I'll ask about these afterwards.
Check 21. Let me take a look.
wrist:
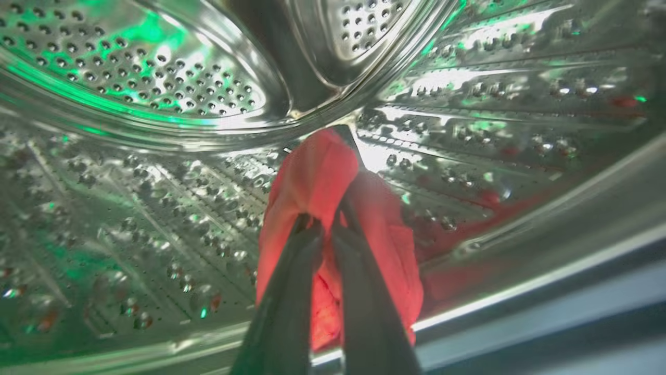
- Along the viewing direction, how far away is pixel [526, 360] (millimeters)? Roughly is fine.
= 113
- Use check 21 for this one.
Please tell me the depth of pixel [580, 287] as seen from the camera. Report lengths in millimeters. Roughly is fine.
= 110
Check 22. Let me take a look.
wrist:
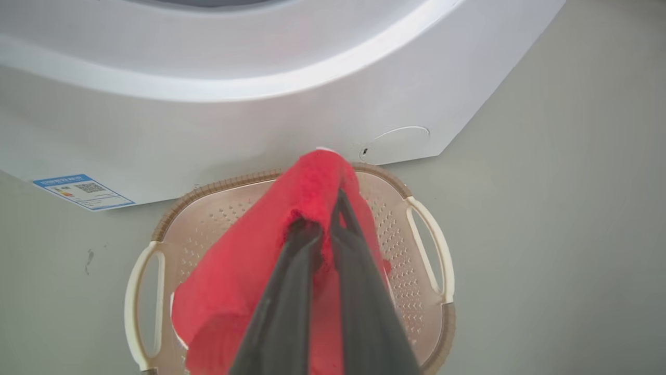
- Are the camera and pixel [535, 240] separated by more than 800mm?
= no
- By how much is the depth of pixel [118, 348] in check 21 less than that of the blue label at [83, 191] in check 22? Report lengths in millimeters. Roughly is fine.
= 218
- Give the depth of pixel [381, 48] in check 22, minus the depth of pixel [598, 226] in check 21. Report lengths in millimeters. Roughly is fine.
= 128
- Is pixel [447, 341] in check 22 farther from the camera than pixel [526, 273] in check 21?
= yes
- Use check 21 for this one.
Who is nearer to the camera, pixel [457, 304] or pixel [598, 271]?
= pixel [598, 271]
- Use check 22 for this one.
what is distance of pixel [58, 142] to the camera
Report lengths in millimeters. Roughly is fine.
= 252
